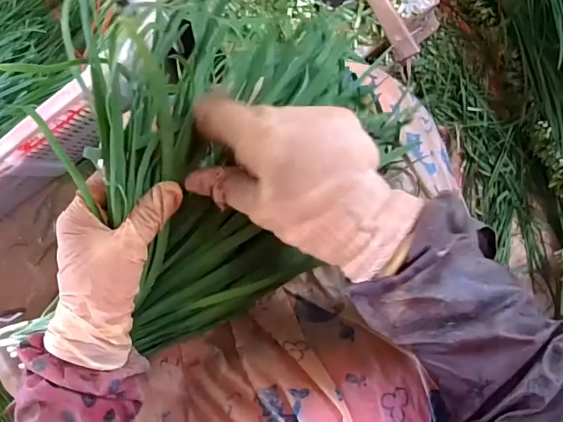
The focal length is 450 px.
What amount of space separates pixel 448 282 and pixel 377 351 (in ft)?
0.364

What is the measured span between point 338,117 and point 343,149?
0.023 metres

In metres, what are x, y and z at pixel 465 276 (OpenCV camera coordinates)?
(0.114, 0.035, 0.256)

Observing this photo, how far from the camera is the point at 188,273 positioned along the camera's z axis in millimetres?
333

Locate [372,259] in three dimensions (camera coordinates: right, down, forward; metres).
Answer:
(0.054, 0.026, 0.259)

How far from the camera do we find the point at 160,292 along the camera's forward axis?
333 mm

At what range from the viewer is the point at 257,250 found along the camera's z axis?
0.338 metres

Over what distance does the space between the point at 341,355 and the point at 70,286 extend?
0.683 feet

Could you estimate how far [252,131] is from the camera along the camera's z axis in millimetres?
255

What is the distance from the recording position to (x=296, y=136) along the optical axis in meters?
0.254

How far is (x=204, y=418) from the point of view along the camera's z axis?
333 mm

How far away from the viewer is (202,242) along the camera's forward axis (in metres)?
0.330

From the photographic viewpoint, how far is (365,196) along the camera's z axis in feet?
0.863

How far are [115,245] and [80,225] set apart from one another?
0.100 ft

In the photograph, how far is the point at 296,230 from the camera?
0.268 meters

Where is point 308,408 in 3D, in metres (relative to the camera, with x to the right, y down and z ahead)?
(0.025, 0.135, 0.297)
